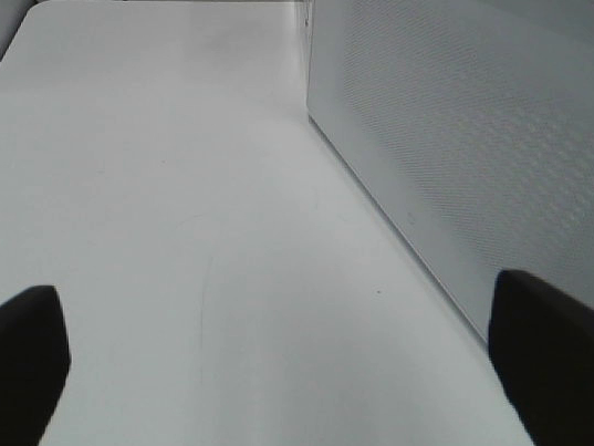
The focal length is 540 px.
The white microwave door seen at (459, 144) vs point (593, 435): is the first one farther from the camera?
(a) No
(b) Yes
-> (b) Yes
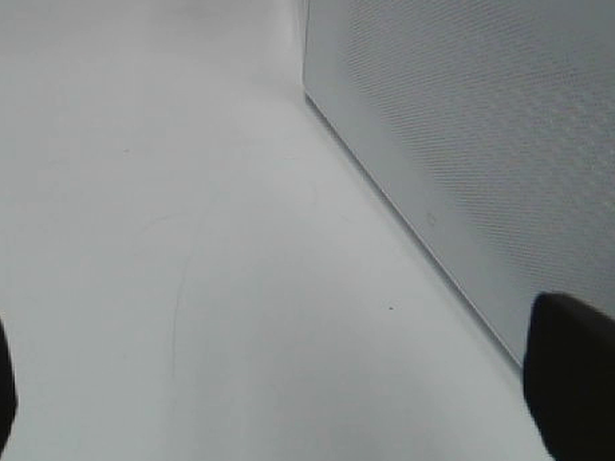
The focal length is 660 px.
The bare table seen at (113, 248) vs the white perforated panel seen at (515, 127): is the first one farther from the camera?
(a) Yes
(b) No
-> (a) Yes
